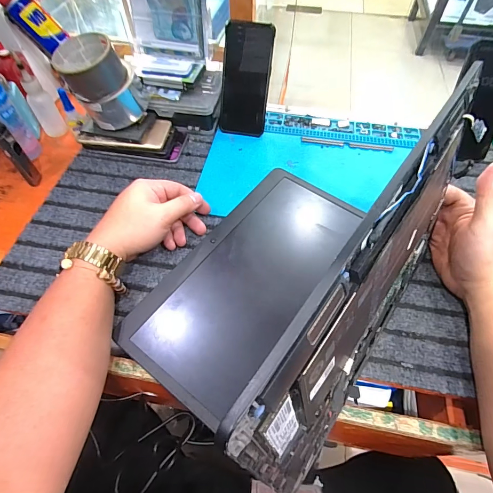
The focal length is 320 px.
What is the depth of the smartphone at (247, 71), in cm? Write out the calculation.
Opposite edges: (251, 21), (238, 134)
Real size parallel to the image plane ≈ 18.3 cm
Apparent size = √((251 - 238)² + (134 - 21)²) = 114 px
Depth = focal length × real size / apparent size = 320 × 18.3 / 114 = 51.4 cm
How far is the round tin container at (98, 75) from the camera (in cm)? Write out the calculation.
Opposite edges: (69, 37), (136, 123)
Real size parallel to the image plane ≈ 16.1 cm
Apparent size = √((136 - 69)² + (123 - 37)²) = 109 px
Depth = focal length × real size / apparent size = 320 × 16.1 / 109 = 47.3 cm
